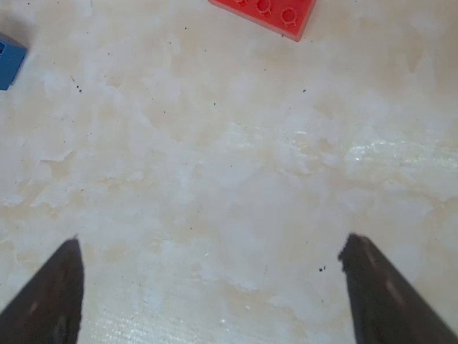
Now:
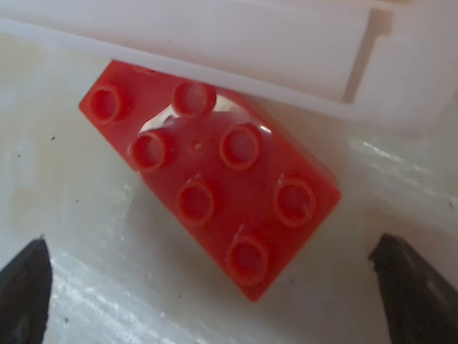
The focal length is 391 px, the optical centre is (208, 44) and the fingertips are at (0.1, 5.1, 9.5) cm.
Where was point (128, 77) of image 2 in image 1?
out of view
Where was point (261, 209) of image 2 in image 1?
out of view
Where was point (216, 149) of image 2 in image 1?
out of view
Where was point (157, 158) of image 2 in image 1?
out of view
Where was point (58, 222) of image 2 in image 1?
[199, 63]
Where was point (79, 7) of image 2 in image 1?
out of view
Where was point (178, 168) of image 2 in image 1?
out of view
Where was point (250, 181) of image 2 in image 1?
out of view
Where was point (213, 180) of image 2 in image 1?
out of view
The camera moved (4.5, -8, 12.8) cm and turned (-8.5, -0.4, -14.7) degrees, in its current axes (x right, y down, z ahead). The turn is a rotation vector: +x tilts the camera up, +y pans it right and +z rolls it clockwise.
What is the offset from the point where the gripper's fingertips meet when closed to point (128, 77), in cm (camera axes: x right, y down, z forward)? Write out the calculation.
In image 1: out of view, so can't triangulate
Depth by eye: about 10.2 cm
Right of the camera = (x - centre x) * depth / focal length = (128 - 208) * 10.2 / 391 = -2.1 cm
Down from the camera = (y - centre y) * depth / focal length = (77 - 44) * 10.2 / 391 = 0.9 cm
From the fingertips = (right, down, depth) - fingertips = (-2.1, 0.9, 10.2) - (0.1, 5.1, 9.5) = (-2.2, -4.2, 0.7) cm
Between the fingers? no
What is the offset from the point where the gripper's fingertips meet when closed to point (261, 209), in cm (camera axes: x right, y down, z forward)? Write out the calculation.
In image 1: out of view, so can't triangulate
Depth by eye: about 9.0 cm
Right of the camera: about 1.2 cm
Down from the camera: about 3.6 cm
From the fingertips = (right, down, depth) - fingertips = (1.2, 3.6, 9.0) - (0.1, 5.1, 9.5) = (1.1, -1.5, -0.5) cm
Between the fingers? maybe
